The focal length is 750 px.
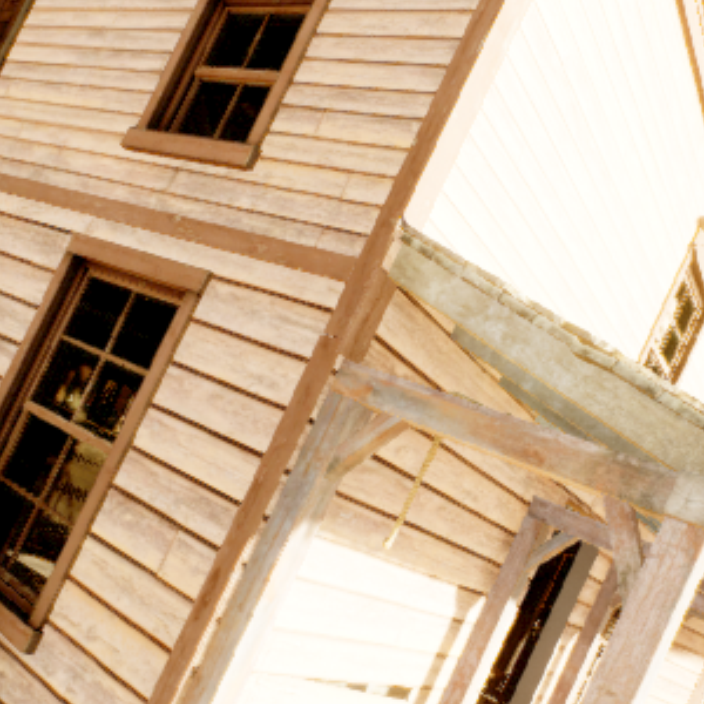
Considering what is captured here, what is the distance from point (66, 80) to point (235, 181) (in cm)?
241

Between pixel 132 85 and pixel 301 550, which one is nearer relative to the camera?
pixel 301 550

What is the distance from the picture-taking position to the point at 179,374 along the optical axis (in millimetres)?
4471

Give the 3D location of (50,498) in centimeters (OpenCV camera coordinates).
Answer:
(-344, 177, 905)

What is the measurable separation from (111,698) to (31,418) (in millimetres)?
2268

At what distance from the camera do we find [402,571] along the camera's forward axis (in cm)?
467

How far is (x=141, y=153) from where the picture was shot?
5.56 metres

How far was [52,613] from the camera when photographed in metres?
4.28

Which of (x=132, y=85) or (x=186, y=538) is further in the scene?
(x=132, y=85)

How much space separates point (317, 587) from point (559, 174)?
2.96m

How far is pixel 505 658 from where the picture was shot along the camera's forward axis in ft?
40.0

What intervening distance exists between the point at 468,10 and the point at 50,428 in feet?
11.8

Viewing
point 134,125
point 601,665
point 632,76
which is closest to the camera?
point 601,665

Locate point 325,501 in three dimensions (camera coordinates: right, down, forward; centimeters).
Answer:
(-13, 76, 373)

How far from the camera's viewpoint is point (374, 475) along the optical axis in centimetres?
425

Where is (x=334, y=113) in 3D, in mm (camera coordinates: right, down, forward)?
(-62, -1263, 4599)

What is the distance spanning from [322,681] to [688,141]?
5044 millimetres

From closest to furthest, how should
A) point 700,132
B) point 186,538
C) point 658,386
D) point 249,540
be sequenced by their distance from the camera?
point 658,386 < point 249,540 < point 186,538 < point 700,132

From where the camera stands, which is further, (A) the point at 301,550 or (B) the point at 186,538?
(B) the point at 186,538

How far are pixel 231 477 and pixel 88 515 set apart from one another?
1028 mm

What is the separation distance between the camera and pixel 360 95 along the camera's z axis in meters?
4.53

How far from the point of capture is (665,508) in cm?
259

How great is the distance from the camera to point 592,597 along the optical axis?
24.1 feet
